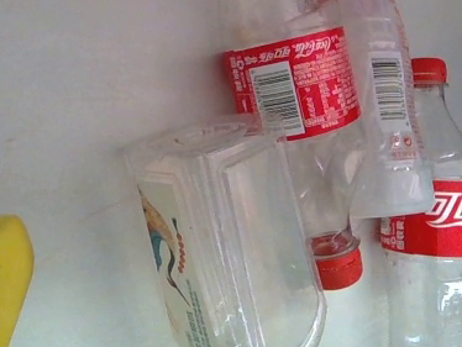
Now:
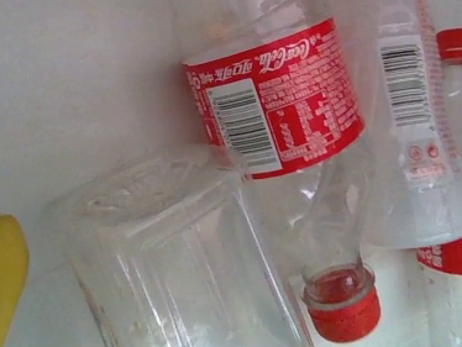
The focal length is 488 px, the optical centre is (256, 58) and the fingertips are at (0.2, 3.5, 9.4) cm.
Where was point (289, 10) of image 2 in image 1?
[315, 16]
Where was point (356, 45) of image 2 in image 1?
[352, 54]
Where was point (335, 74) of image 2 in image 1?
[345, 67]
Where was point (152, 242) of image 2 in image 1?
[222, 166]
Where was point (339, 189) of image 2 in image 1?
[339, 163]
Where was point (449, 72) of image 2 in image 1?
[414, 92]
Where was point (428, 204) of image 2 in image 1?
[403, 181]
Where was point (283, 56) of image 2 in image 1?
[313, 46]
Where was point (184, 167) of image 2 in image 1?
[227, 128]
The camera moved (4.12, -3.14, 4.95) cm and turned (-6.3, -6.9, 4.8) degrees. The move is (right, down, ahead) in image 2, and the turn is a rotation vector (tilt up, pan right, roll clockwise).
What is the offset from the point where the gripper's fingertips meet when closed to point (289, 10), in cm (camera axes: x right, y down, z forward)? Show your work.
Same point in image 1: (315, 16)
Lens distortion: small
With the camera's turn undone = (315, 16) rotated by (6.3, 6.9, -4.8) degrees = (371, -48)
Shift in x = 371 - 289 = 82 px
Pixels from centre = 371 - 256 = 115 px
Depth = (focal length × move right - pixels from centre × move ahead) / shift = (488 × 4.12 - 115 × 4.95) / 82 = (2010.56 - 569.25) / 82 = 1441.31 / 82 = 17.6 cm
Right of the camera = (x - centre x) × depth / focal length = (289 - 256) × 17.6 / 488 = 1.2 cm
Down from the camera = (y - centre y) × depth / focal length = (10 - 58) × 17.6 / 488 = -1.7 cm
From the fingertips = (right, down, depth) - fingertips = (1.2, -1.7, 17.6) - (0.2, 3.5, 9.4) = (1.0, -5.2, 8.2) cm
Between the fingers? no
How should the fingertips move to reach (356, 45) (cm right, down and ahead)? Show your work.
Same point in image 1: (352, 54)
Lens distortion: small
With the camera's turn undone = (352, 54) rotated by (6.3, 6.9, -4.8) degrees = (413, -12)
Shift in x = 413 - 356 = 57 px
Pixels from centre = 413 - 256 = 157 px
Depth = (focal length × move right - pixels from centre × move ahead) / shift = (488 × 4.12 - 157 × 4.95) / 57 = (2010.56 - 777.15) / 57 = 1233.41 / 57 = 21.6 cm
Right of the camera = (x - centre x) × depth / focal length = (356 - 256) × 21.6 / 488 = 4.4 cm
Down from the camera = (y - centre y) × depth / focal length = (45 - 58) × 21.6 / 488 = -0.6 cm
From the fingertips = (right, down, depth) - fingertips = (4.4, -0.6, 21.6) - (0.2, 3.5, 9.4) = (4.2, -4.1, 12.2) cm
Between the fingers? no
